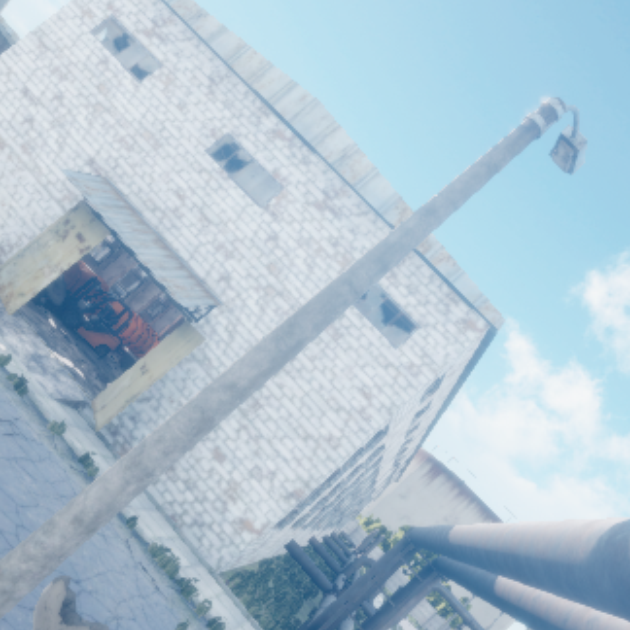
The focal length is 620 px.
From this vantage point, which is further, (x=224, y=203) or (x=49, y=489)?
(x=224, y=203)

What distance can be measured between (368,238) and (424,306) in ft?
9.45

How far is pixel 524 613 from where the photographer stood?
23.4 ft

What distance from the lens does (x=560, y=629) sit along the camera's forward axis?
575cm

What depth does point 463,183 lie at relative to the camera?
716 centimetres

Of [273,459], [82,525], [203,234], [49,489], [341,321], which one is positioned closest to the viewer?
[82,525]

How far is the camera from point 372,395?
1855 cm

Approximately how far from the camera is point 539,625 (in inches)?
256

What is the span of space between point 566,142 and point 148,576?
1124 centimetres

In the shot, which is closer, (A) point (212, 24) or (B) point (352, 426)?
(B) point (352, 426)

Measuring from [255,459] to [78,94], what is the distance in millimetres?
14144

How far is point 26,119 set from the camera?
897 inches

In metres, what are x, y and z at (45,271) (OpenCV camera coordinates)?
(-8.18, -1.21, 19.63)

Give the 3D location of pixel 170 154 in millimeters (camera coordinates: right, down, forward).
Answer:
(-4779, -5176, 21881)

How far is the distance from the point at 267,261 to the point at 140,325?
17.0 metres

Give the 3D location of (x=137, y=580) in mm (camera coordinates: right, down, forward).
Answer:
(-3568, 5341, 11967)

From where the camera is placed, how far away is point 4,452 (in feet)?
38.3

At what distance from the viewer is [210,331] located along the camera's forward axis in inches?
774

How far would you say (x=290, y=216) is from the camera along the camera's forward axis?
2075cm

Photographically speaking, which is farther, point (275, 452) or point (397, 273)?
point (397, 273)

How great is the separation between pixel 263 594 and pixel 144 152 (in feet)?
49.7

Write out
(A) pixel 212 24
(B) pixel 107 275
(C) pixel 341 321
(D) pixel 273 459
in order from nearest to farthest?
1. (D) pixel 273 459
2. (C) pixel 341 321
3. (A) pixel 212 24
4. (B) pixel 107 275

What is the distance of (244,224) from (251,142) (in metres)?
2.93
